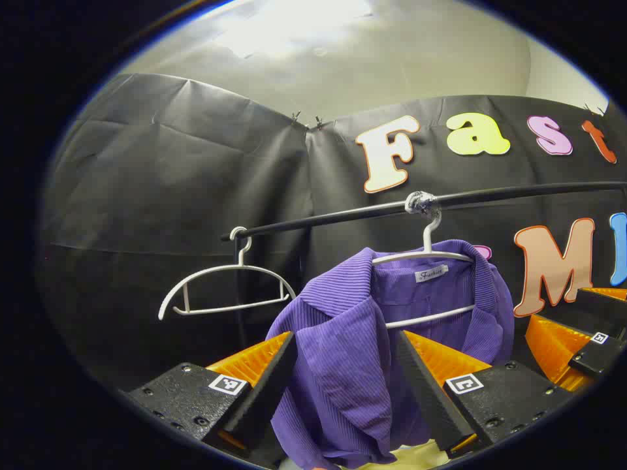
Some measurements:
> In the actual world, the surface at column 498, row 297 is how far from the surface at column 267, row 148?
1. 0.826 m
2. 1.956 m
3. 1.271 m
1. 0.826 m
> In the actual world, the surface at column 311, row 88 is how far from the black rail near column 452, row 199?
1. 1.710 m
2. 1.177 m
2. 1.177 m
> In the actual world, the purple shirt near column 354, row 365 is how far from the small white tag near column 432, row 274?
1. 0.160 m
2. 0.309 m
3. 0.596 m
1. 0.160 m
